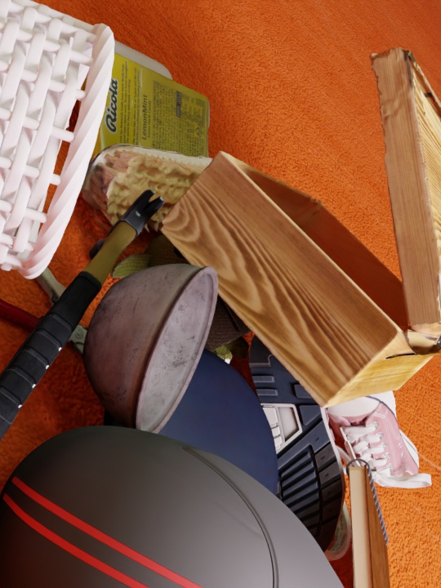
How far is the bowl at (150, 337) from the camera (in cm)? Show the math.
Opposite edges: (151, 267), (150, 432)
True size ≈ 13.1 cm
Size in pixels = √((151 - 150)² + (432 - 267)²) = 165 px
Focal length ≈ 750 px
Distance = focal length × true size / size in pixels = 750 × 13.1 / 165 = 59.5 cm
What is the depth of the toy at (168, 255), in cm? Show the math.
Opposite edges: (123, 259), (246, 354)
True size ≈ 16.2 cm
Size in pixels = √((246 - 123)² + (354 - 259)²) = 155 px
Distance = focal length × true size / size in pixels = 750 × 16.2 / 155 = 78.4 cm
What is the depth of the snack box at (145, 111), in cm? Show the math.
Opposite edges: (99, 128), (208, 128)
True size ≈ 12.4 cm
Size in pixels = 208 - 99 = 109 px
Distance = focal length × true size / size in pixels = 750 × 12.4 / 109 = 85.3 cm
